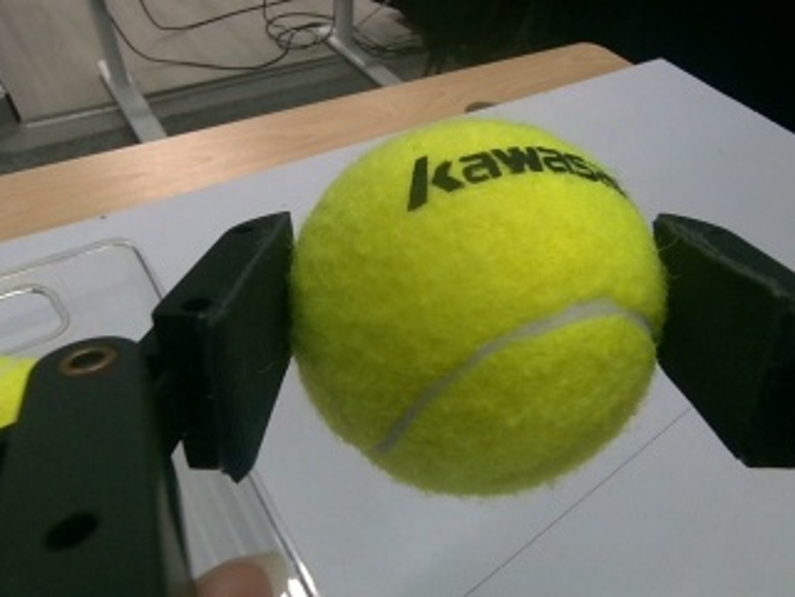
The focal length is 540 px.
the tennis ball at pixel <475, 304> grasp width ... 5.6 centimeters
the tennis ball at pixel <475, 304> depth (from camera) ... 6.6 centimeters
